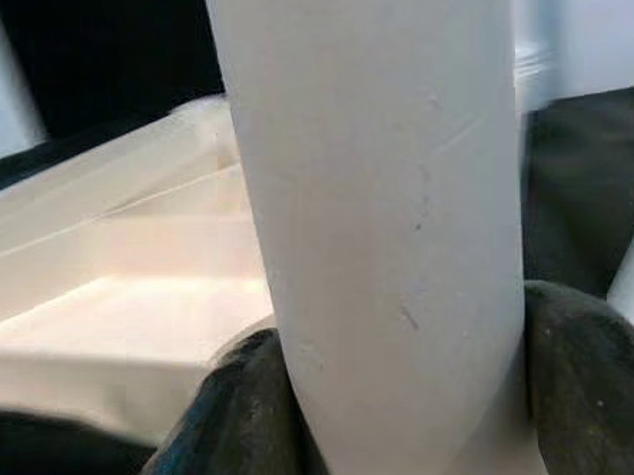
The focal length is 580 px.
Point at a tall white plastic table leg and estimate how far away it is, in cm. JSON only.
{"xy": [384, 213], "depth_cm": 6.7}
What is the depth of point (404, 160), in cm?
6.5
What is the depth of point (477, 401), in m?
0.08
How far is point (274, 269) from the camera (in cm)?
7.5
